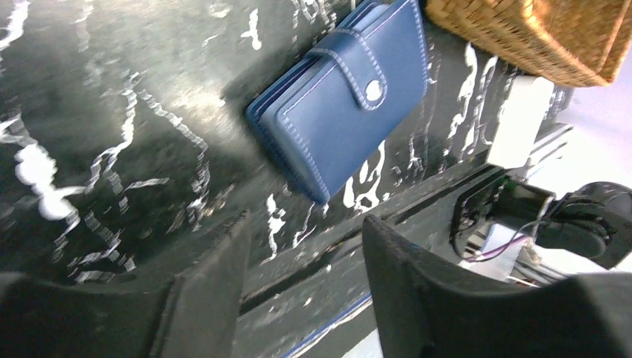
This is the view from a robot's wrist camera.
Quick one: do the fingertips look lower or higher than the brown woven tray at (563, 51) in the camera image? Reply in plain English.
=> In the camera image, the fingertips appear lower than the brown woven tray at (563, 51).
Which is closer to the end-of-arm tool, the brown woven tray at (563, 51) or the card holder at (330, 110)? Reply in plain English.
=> It would be the card holder.
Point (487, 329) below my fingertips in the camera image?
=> Yes.
